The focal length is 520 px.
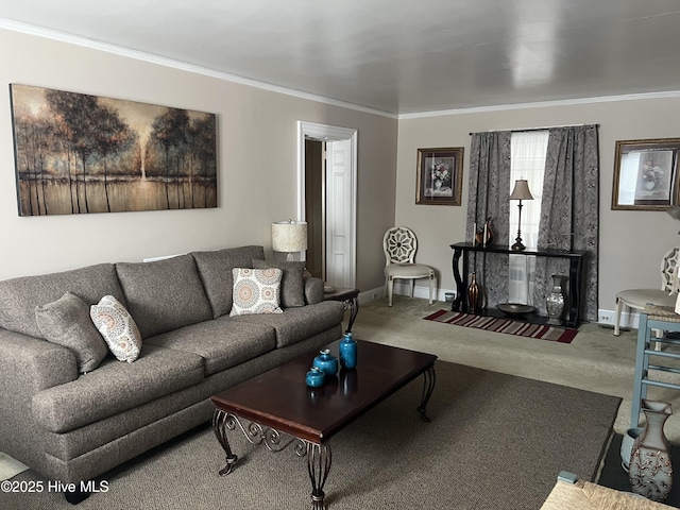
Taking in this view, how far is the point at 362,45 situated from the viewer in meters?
3.41

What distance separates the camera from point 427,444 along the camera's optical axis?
9.71 ft

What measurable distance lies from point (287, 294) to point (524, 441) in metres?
2.02

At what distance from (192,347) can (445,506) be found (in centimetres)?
166

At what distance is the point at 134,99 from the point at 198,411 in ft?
7.31

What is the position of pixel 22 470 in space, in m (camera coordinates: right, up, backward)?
(-1.62, -1.10, -2.67)

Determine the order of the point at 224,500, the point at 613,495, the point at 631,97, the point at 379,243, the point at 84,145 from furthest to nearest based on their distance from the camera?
the point at 379,243, the point at 631,97, the point at 84,145, the point at 224,500, the point at 613,495

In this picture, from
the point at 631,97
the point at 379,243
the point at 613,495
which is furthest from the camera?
the point at 379,243

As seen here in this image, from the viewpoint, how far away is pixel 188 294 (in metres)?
3.68

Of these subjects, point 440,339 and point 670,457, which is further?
point 440,339

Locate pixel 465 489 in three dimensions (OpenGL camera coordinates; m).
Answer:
(0.61, -1.14, -2.54)

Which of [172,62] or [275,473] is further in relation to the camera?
[172,62]

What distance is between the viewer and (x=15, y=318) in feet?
9.24

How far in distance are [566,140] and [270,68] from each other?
3.32m

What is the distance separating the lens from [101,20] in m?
2.99

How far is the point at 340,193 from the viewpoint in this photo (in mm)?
6031

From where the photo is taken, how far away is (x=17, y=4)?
2729mm

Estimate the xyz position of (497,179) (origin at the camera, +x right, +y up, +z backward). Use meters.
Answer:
(1.84, 0.89, -6.10)

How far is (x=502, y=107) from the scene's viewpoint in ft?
19.6

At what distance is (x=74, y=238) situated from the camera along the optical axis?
3447mm

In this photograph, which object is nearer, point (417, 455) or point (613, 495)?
point (613, 495)

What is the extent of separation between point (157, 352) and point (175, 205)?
1437 mm

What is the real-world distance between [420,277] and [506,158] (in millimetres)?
1710
